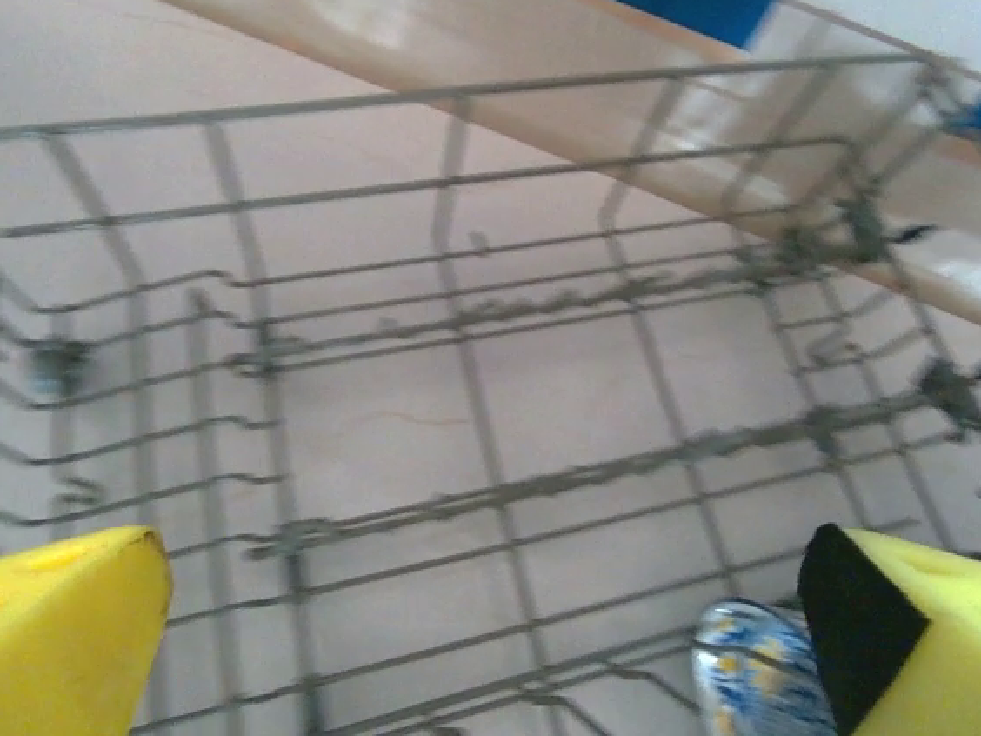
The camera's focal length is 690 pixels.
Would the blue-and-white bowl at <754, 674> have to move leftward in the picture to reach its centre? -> yes
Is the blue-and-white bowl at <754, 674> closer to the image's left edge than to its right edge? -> no
